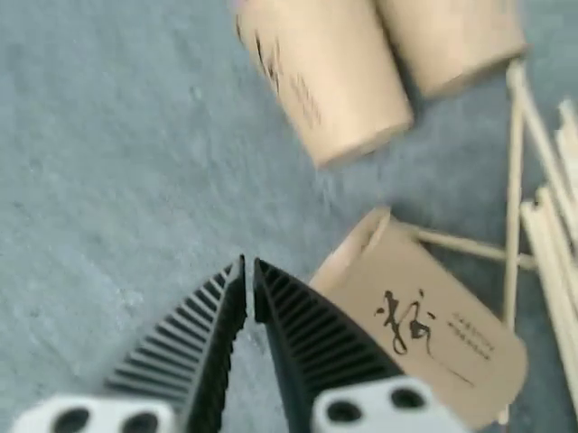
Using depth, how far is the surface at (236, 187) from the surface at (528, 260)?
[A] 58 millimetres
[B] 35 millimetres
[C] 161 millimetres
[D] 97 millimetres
[C]

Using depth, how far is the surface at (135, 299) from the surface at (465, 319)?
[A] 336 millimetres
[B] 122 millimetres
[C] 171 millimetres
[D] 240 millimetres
[C]

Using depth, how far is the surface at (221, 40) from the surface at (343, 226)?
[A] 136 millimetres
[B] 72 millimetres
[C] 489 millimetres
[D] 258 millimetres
[A]

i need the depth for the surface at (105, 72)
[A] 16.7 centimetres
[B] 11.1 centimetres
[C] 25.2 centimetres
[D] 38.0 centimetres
[C]

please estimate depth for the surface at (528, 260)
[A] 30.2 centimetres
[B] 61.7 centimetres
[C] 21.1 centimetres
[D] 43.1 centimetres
[C]

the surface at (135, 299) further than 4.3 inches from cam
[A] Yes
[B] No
[A]

